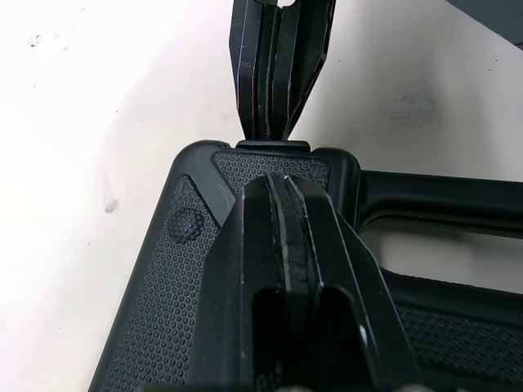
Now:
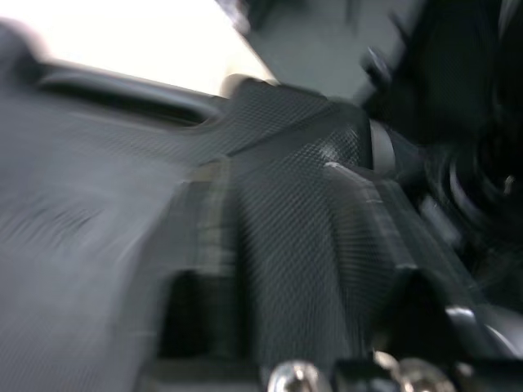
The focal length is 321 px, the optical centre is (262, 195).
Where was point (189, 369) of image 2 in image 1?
on the gripper
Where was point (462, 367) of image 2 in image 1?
on the gripper
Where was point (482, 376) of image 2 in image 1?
on the gripper
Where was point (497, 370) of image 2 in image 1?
on the gripper
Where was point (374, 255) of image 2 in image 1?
on the gripper
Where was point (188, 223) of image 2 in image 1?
on the gripper
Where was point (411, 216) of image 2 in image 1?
on the gripper
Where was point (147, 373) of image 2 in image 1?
on the gripper
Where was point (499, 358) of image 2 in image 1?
on the gripper
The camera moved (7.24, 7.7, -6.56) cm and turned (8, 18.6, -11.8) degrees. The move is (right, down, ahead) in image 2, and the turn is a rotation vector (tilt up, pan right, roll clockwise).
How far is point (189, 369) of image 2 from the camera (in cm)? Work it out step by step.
In image 1: it moves with the camera, so can't triangulate
Depth by eye ≈ 5.9 cm
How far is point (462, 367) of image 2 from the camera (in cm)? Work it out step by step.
In image 1: it moves with the camera, so can't triangulate
Depth by eye ≈ 6.0 cm
